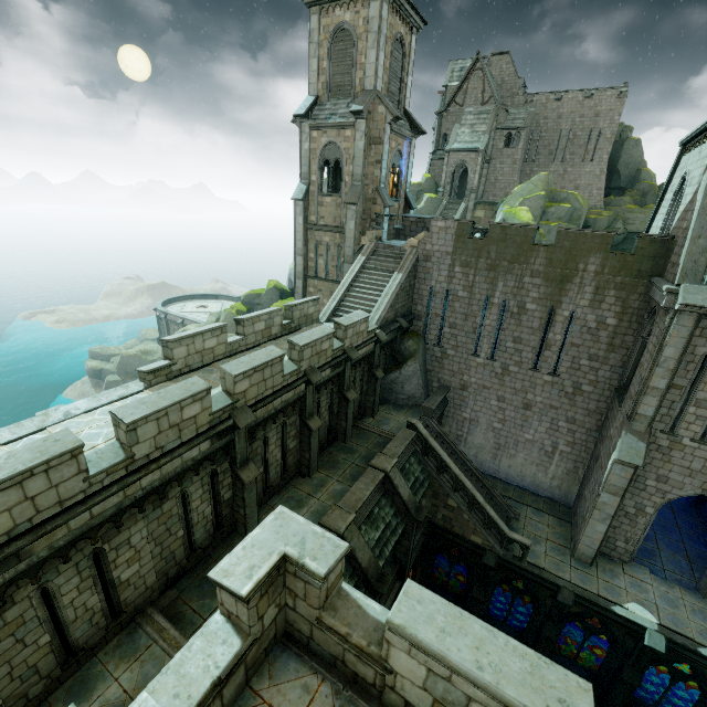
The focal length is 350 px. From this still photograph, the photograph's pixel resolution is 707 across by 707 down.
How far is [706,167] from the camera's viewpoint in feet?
44.4

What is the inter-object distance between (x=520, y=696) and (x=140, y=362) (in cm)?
4988

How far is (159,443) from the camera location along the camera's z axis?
8.50 meters

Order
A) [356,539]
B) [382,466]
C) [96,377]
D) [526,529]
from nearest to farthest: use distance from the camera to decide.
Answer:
[356,539], [382,466], [526,529], [96,377]

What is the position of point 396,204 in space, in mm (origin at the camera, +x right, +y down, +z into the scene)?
(2983, -10422, 24797)

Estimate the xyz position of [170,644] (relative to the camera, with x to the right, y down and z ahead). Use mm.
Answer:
(-4639, 7385, 8969)

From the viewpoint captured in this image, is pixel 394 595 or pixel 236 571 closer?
pixel 236 571

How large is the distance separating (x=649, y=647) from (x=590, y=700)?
17237 mm

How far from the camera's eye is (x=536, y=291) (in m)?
18.3

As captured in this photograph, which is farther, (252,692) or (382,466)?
(382,466)

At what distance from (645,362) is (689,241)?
183 inches

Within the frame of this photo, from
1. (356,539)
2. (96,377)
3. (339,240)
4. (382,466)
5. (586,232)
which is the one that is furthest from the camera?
(96,377)

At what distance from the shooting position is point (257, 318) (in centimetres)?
1516

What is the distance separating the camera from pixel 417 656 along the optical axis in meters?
3.87

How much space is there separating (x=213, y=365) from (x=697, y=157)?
21.9 m

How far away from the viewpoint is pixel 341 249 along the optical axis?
2405 cm

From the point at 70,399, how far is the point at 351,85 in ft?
169

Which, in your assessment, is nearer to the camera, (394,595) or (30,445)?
(30,445)

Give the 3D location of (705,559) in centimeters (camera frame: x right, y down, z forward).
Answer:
(1722, 1008, 1730)

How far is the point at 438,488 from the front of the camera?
690 inches

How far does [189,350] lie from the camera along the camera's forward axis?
41.3 feet

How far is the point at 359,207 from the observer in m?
22.3

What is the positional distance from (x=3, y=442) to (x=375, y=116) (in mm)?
22673
